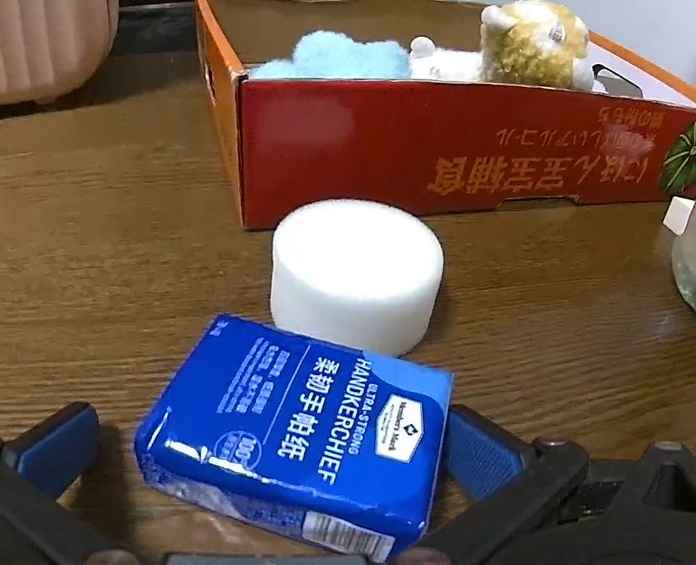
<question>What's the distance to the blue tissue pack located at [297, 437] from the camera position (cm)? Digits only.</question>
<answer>12.5</answer>
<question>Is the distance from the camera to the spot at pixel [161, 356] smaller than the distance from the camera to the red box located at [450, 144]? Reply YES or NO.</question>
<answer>YES</answer>
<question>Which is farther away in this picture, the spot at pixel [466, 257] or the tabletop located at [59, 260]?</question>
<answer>spot at pixel [466, 257]</answer>
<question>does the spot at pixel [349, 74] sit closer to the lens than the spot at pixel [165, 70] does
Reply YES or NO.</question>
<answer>YES</answer>
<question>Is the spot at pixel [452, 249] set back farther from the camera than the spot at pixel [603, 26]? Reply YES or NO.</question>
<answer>NO</answer>
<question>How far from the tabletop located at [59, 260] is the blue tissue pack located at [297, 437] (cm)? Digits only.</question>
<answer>14.4</answer>
